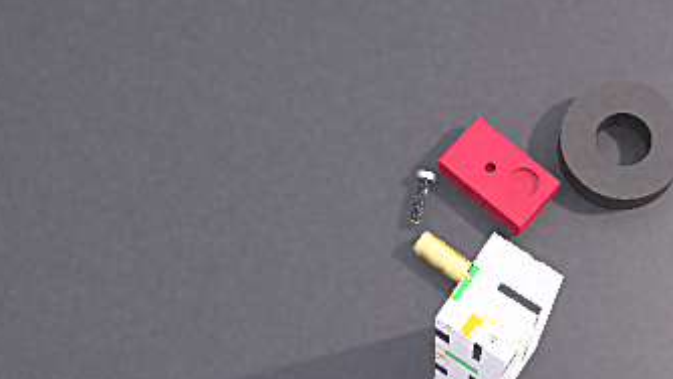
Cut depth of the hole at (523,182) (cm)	0.3
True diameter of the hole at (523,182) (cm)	1.8
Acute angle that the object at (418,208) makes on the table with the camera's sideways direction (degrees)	76
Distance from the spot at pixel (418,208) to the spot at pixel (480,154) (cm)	4.6
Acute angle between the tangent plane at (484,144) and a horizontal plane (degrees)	0
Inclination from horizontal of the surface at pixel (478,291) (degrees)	0
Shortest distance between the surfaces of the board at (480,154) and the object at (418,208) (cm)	0.5
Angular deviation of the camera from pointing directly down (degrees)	20
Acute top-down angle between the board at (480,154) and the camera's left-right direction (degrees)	43
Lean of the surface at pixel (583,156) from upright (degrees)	90
